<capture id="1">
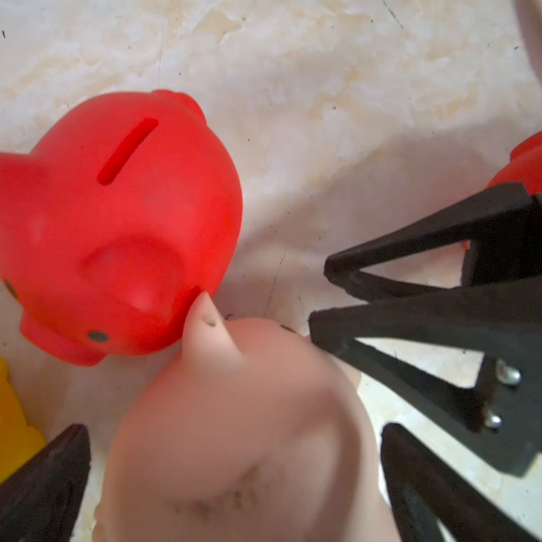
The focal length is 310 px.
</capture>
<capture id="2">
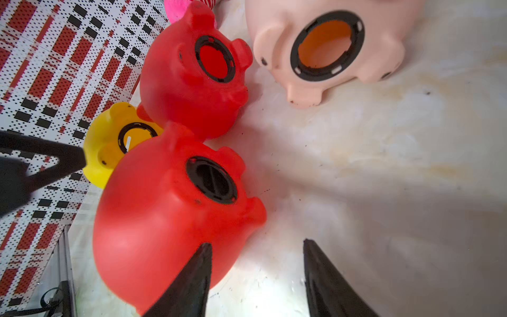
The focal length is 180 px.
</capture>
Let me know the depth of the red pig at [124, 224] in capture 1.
10.3 cm.

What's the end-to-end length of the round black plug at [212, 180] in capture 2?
4.1 cm.

